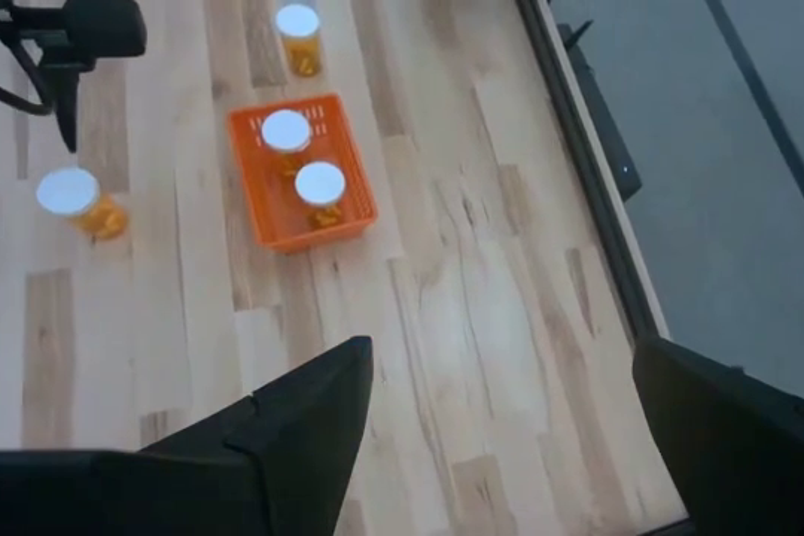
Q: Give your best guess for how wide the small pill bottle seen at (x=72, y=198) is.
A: ~4.1 cm
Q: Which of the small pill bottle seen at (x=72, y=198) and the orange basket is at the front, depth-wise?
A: The small pill bottle
